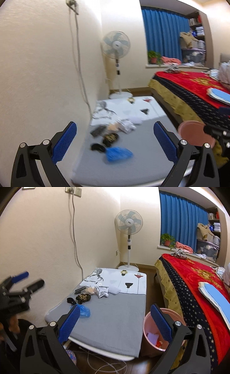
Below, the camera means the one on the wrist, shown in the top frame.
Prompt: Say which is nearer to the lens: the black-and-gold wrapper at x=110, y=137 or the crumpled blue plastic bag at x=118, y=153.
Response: crumpled blue plastic bag

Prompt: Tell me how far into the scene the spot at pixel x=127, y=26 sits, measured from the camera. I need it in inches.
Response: 57.6

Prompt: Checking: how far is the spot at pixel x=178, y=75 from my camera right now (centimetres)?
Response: 94.6

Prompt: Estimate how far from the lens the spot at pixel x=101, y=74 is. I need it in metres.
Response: 1.147

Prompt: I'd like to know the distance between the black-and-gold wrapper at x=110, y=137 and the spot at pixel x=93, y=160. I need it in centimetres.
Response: 12.9

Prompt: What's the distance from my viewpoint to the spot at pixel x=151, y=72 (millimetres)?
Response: 1757

